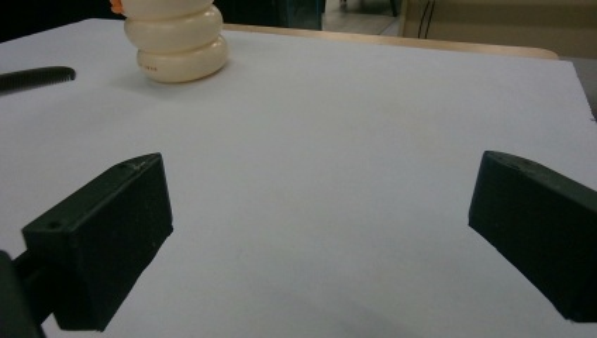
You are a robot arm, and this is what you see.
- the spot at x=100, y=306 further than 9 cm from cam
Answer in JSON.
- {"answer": false}
